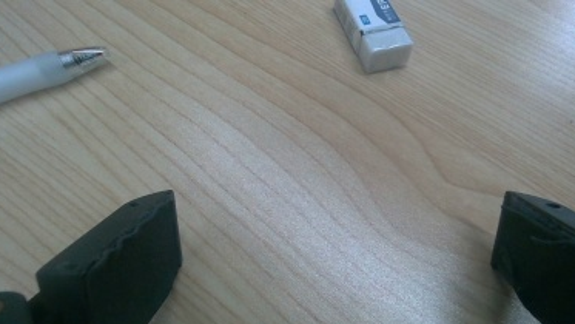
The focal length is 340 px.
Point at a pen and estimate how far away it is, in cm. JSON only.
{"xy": [51, 68], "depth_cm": 12.3}
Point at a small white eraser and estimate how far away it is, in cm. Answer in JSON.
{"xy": [375, 33], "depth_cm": 12.6}
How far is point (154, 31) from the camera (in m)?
0.143
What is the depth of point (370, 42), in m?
0.124
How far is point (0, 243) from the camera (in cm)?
10.1
